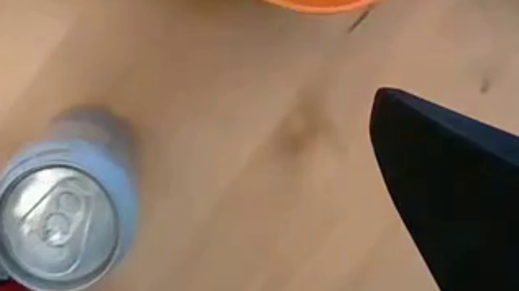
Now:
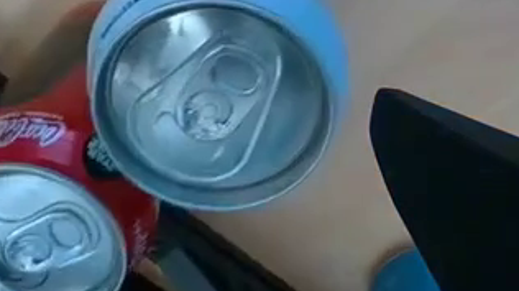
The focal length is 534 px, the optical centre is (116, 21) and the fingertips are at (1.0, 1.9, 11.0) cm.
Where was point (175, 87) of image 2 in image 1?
[38, 212]
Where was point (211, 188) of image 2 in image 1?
[56, 280]
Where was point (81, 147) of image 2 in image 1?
out of view
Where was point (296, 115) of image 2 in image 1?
[103, 234]
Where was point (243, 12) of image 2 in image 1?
[74, 169]
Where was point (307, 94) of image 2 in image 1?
[109, 217]
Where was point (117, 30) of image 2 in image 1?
[7, 181]
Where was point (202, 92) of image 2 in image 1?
[53, 215]
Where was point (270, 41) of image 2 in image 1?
[89, 186]
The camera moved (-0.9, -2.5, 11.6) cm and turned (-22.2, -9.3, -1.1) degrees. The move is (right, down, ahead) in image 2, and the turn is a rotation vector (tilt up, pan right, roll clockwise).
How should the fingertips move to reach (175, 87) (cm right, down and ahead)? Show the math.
Same point in image 1: (38, 212)
Lens distortion: small
With the camera's turn undone = (38, 212) rotated by (22.2, 9.3, 1.1) degrees = (127, -4)
Disparity in y = -4 - 87 = -91 px
Pixels from centre = -4 - 21 = -25 px
Depth = (focal length * move down - pixels from centre * move ahead) / disparity = (534 * (-2.5) - (-25) * 11.6) / (-91) = (-1335 - (-290)) / (-91) = -1045 / (-91) = 11.5 cm
Right of the camera = (x - centre x) * depth / focal length = (175 - 116) * 11.5 / 534 = 1.3 cm
Down from the camera = (y - centre y) * depth / focal length = (87 - 21) * 11.5 / 534 = 1.4 cm
Offset = (right, down, depth) - fingertips = (1.3, 1.4, 11.5) - (1.0, 1.9, 11.0) = (0.3, -0.5, 0.5) cm
Between the fingers? maybe
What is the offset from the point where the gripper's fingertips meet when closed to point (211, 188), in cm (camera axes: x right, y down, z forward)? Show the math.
Same point in image 1: (56, 280)
Lens distortion: small
With the camera's turn undone = (56, 280) rotated by (22.2, 9.3, 1.1) degrees = (143, 54)
Disparity in y = 54 - 188 = -134 px
Pixels from centre = 54 - 21 = 33 px
Depth = (focal length * move down - pixels from centre * move ahead) / disparity = (534 * (-2.5) - 33 * 11.6) / (-134) = (-1335 - 382.8) / (-134) = -1717.8 / (-134) = 12.8 cm
Right of the camera = (x - centre x) * depth / focal length = (211 - 116) * 12.8 / 534 = 2.3 cm
Down from the camera = (y - centre y) * depth / focal length = (188 - 21) * 12.8 / 534 = 4.0 cm
Offset = (right, down, depth) - fingertips = (2.3, 4.0, 12.8) - (1.0, 1.9, 11.0) = (1.3, 2.1, 1.8) cm
Between the fingers? no
